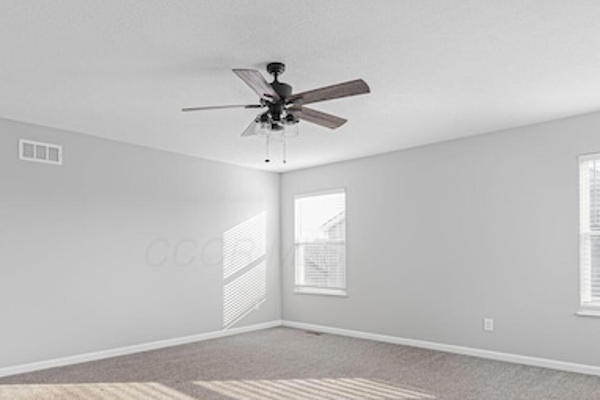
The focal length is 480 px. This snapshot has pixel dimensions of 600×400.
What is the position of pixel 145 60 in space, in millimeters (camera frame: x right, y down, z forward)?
(-1072, -949, 3279)

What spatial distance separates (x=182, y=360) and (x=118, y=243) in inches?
58.9

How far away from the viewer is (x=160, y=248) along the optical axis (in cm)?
562

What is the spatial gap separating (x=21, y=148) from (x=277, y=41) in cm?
296

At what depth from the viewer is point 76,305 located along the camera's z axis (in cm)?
469

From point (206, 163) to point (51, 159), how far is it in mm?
2082

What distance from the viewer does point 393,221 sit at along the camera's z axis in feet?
20.3

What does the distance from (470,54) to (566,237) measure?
2.48 m

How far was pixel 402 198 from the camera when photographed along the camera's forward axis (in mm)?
6138

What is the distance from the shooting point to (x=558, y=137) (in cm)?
509

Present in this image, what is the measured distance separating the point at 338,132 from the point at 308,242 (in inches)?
93.0

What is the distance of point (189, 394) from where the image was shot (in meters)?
3.71

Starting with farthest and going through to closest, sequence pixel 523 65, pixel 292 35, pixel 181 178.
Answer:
pixel 181 178 → pixel 523 65 → pixel 292 35

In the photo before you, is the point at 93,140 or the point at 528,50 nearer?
the point at 528,50

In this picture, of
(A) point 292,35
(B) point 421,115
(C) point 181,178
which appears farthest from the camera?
(C) point 181,178

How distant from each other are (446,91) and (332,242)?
124 inches

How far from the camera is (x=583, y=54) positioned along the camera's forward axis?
11.7 feet

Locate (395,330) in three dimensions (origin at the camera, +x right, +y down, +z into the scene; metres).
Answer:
(1.18, 1.66, 6.05)

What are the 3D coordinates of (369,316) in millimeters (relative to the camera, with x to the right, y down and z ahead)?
(899, 1547, 6282)

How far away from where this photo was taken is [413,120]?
492 cm

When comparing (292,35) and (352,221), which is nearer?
(292,35)

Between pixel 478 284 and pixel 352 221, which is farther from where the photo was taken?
pixel 352 221

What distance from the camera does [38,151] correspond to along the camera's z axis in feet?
15.1
